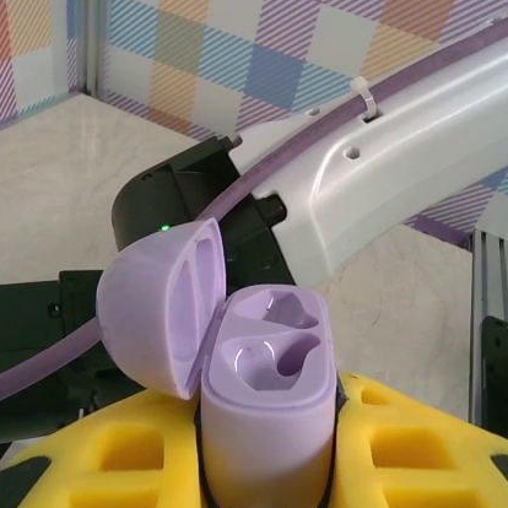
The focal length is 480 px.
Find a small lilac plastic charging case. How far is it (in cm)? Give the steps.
Position in the image: (257, 347)
Edge pixels: (149, 235), (327, 479)
Span in pixels = sqrt((327 - 149)**2 + (479 - 235)**2) = 302 px
Real span ~ 4.6 cm
Distance from the camera = focal length * real span / span in pixels = 480 * 4.6 / 302 = 7.3 cm
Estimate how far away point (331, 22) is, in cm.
71.2
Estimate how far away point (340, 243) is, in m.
0.200
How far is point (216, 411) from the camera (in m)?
0.065
